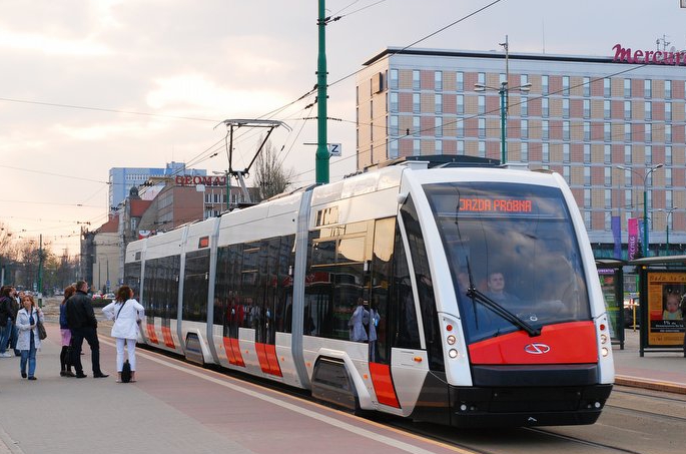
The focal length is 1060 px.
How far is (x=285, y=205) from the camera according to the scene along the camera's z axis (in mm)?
16726

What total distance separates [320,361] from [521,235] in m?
3.84

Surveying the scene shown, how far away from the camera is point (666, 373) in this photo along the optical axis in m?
20.7

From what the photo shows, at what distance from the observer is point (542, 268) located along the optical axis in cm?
1101

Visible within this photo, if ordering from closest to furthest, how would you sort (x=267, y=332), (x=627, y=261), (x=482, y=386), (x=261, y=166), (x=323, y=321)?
(x=482, y=386), (x=323, y=321), (x=267, y=332), (x=627, y=261), (x=261, y=166)

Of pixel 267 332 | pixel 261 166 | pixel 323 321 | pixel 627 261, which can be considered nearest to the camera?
pixel 323 321

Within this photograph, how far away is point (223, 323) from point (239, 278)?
4.12 ft

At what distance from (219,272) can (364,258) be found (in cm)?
856

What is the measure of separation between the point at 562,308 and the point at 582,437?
1.63m

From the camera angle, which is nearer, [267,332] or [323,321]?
[323,321]

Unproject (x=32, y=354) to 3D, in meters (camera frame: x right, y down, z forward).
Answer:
(-5.41, 2.22, 18.61)

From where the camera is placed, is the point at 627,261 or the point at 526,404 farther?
the point at 627,261

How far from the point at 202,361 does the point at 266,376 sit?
473 centimetres

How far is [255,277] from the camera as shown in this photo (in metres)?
17.8

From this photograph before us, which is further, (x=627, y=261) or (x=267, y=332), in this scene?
(x=627, y=261)

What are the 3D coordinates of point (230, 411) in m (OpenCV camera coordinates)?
(-1.39, 2.28, 13.15)

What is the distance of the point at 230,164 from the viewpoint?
92.7ft

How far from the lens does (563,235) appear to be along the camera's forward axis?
1135 centimetres

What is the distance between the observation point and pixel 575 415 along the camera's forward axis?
35.1 feet

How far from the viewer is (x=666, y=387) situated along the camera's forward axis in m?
17.8

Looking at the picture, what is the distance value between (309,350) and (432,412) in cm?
388

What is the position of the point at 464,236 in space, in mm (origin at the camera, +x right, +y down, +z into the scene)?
(1259, 94, 11024)

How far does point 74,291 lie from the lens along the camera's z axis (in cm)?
1955
